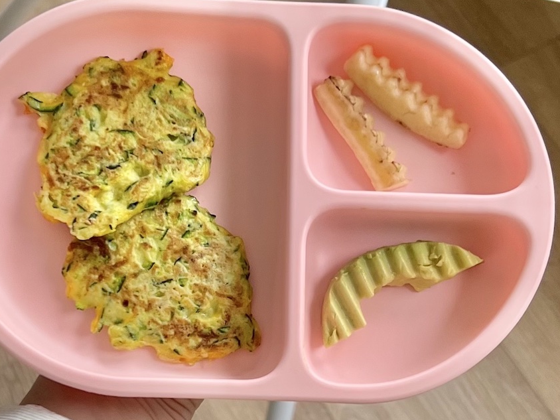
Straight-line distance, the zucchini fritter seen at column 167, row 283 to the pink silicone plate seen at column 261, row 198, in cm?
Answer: 5.6cm
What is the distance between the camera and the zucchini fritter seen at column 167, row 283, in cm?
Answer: 37.4cm
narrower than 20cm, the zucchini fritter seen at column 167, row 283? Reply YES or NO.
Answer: YES
